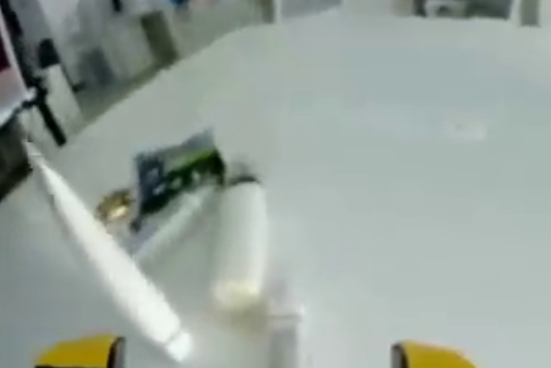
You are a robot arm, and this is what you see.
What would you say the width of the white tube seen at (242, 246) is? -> 41 mm
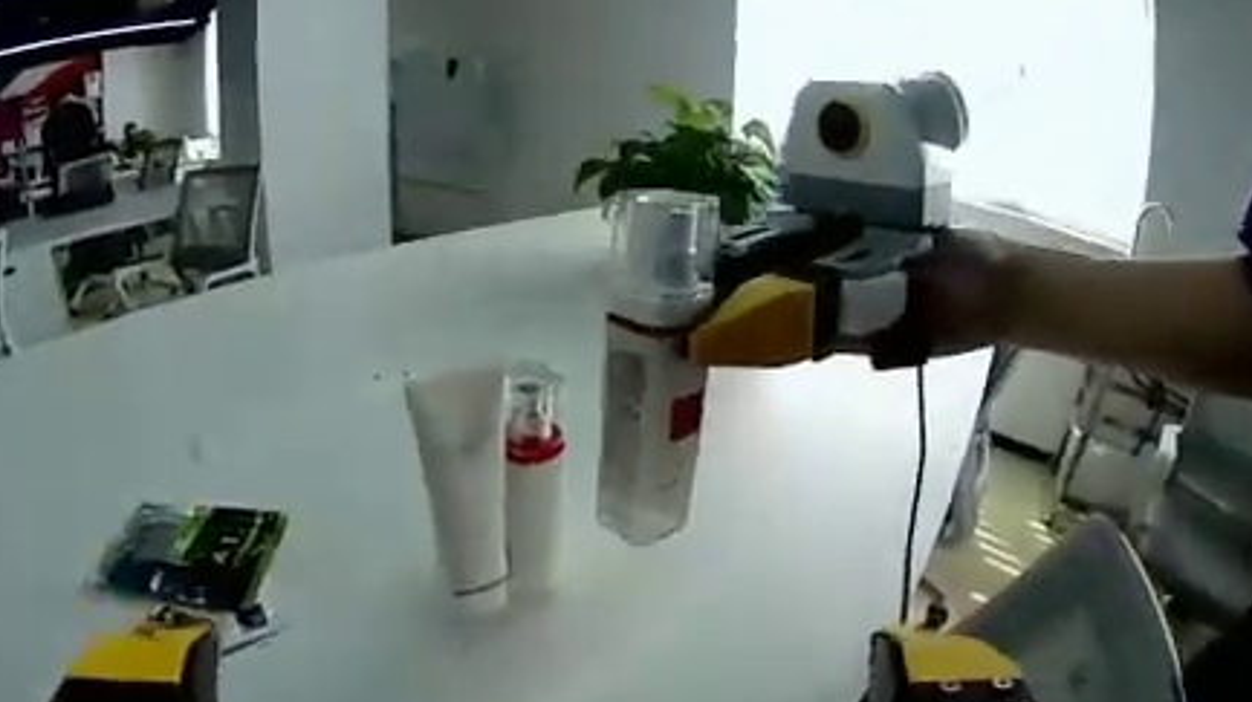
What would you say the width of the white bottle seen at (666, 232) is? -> 33 mm
